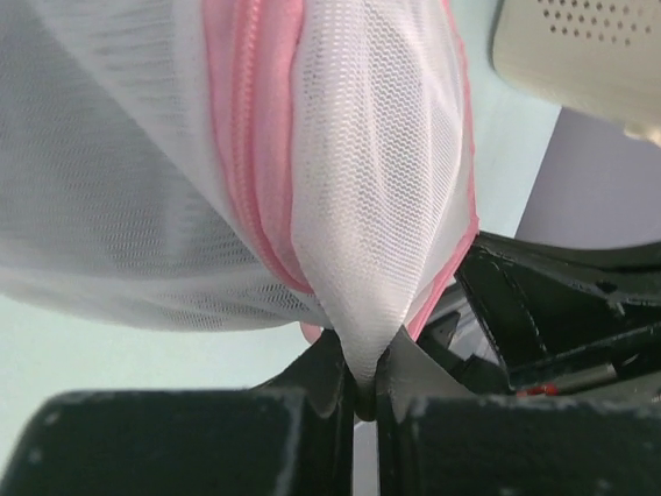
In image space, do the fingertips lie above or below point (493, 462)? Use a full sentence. The fingertips appear above point (493, 462) in the picture.
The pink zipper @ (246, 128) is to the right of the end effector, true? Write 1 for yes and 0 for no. 0
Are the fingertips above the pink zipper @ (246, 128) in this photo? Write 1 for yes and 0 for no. 0.
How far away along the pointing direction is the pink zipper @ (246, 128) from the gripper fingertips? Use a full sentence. Along the gripper's pointing direction, the pink zipper @ (246, 128) lies ahead of the fingertips by 1.1 centimeters.
